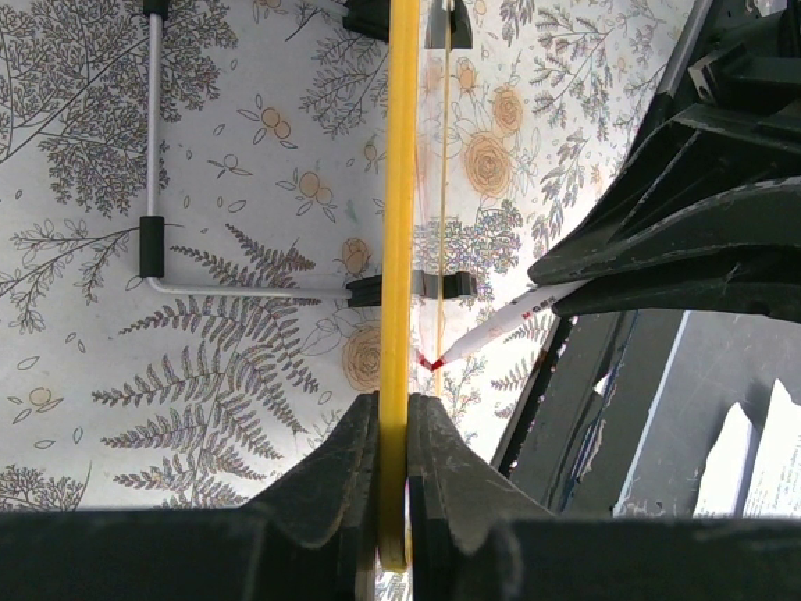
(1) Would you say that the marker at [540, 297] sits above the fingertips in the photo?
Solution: yes
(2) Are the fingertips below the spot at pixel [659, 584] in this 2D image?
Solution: no
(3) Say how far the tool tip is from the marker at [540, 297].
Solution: 11.0cm
